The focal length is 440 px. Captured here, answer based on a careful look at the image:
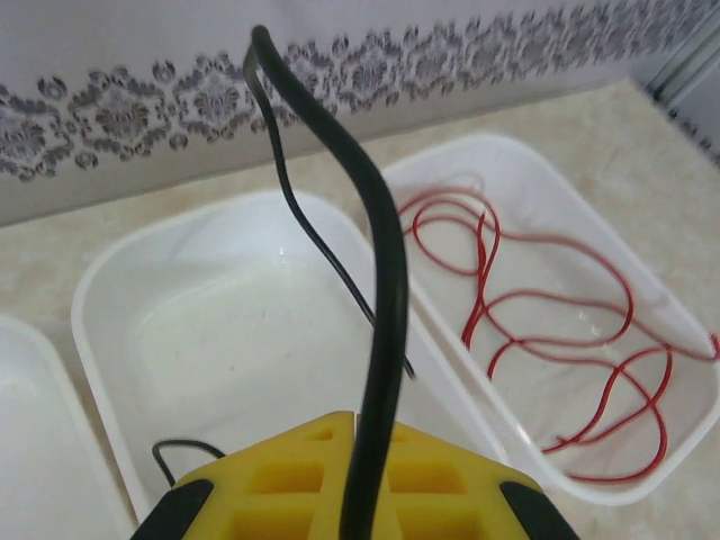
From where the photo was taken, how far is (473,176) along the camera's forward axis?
370 millimetres

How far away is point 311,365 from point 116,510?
136mm

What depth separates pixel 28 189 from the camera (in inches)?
11.27

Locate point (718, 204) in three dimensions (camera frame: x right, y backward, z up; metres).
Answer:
(0.384, -0.459, 0.073)

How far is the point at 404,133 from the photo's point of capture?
0.419m

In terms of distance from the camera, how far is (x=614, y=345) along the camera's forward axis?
0.337 m

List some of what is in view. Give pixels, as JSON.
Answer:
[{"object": "black cable", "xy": [388, 280]}]

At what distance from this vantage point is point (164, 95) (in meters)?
0.276

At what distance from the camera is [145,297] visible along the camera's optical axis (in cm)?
27.6

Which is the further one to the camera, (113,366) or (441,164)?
(441,164)

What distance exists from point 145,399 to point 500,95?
416 millimetres

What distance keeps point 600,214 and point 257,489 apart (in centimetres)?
44.0

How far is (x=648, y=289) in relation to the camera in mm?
307

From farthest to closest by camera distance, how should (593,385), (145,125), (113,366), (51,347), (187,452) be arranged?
(593,385)
(145,125)
(187,452)
(113,366)
(51,347)

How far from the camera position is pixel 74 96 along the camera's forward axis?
0.820ft

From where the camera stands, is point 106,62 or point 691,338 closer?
point 106,62

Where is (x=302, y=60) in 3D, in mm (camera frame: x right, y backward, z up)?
(-35, -302, 146)

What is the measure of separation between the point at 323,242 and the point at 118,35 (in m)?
0.161
